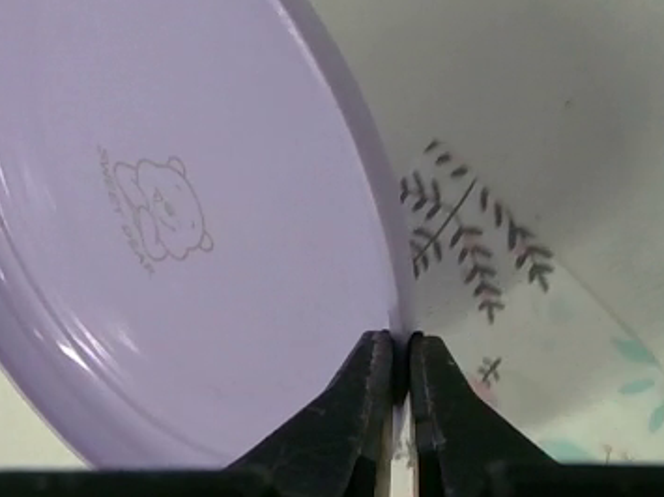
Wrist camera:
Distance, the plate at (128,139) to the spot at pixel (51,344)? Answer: It's about 3.4 inches.
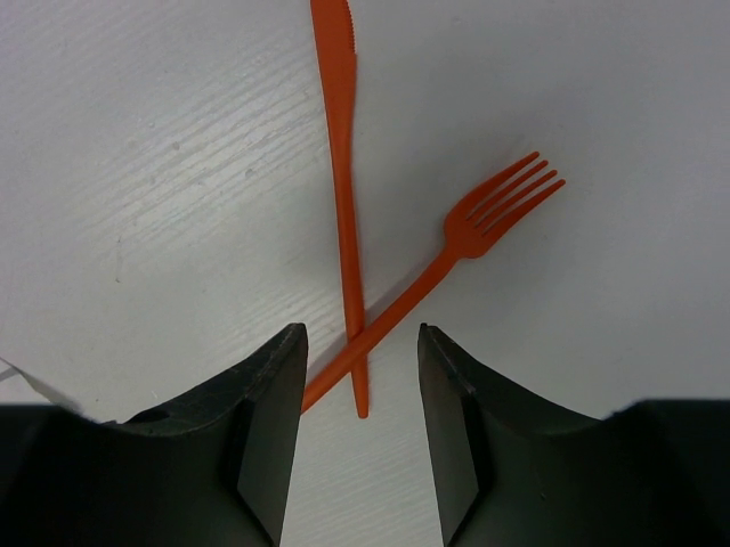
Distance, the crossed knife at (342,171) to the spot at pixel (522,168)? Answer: It's about 2.8 inches.
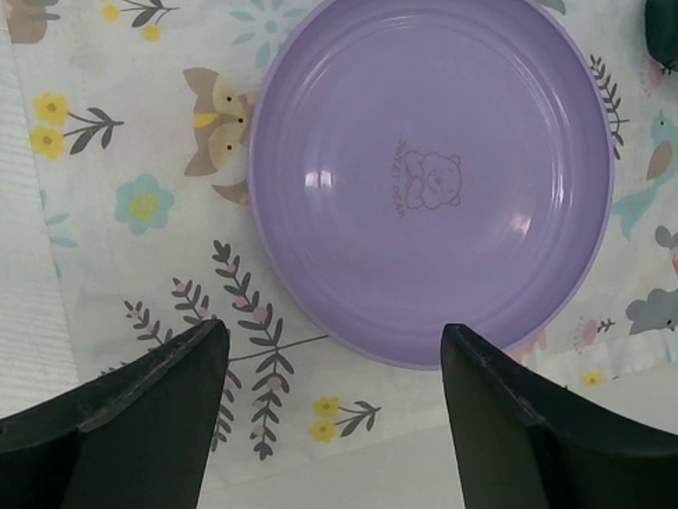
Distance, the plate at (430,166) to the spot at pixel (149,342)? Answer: It's about 6.6 inches.
